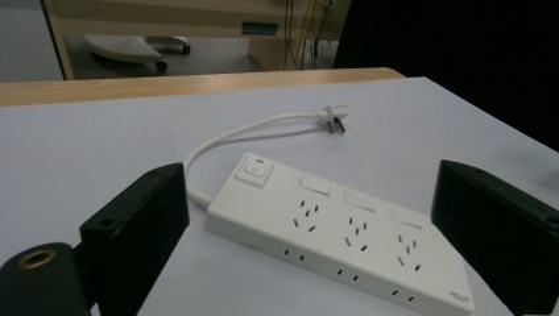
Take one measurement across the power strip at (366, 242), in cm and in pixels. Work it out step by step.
Real size ≈ 21.0 cm
Edges: (223, 187), (467, 281)
Size in the image = √((467 - 223)² + (281 - 187)²) = 261 px
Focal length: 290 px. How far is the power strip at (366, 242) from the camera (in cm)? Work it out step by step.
Distance = focal length × real size / size in the image = 290 × 21.0 / 261 = 23.3 cm
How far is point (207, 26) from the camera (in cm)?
134.5
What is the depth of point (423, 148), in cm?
41.9
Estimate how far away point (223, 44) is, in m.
2.20
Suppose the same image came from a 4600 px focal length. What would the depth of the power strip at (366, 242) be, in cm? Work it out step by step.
Distance = focal length × real size / size in the image = 4600 × 21.0 / 261 = 370.1 cm
